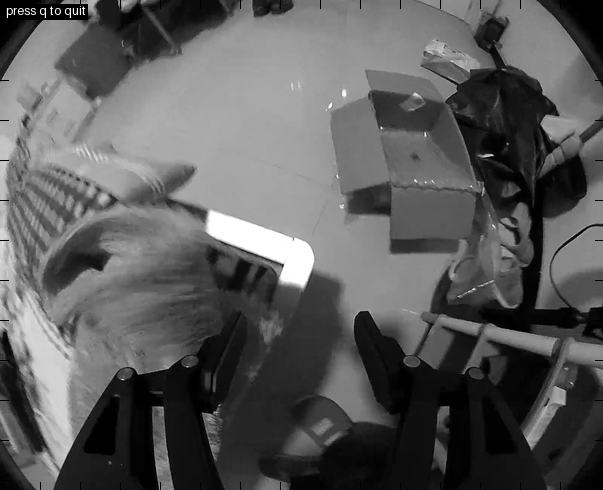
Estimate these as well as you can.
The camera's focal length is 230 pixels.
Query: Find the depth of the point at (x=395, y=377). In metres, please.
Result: 0.067
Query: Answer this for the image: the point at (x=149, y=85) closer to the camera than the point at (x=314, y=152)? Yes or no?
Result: no
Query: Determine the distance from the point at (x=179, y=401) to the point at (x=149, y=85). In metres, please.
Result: 0.992
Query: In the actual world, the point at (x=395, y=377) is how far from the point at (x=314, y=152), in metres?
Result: 0.453
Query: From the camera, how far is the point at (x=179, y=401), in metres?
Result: 0.052
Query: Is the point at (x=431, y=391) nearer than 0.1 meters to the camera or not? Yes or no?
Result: yes
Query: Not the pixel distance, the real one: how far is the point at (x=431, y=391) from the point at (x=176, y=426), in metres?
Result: 0.077
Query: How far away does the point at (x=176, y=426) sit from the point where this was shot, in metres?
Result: 0.043
